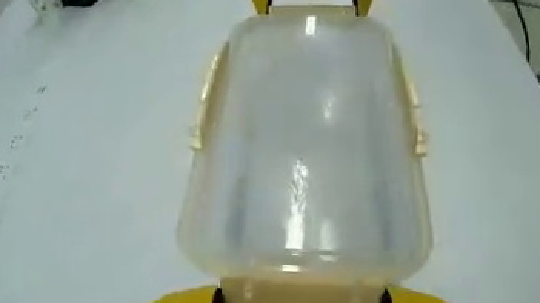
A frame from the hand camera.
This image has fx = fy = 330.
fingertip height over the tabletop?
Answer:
7.8 cm
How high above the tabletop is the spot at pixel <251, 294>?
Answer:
8.4 cm
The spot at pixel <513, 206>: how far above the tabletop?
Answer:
0.0 cm
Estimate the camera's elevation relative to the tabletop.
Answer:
20.8 cm
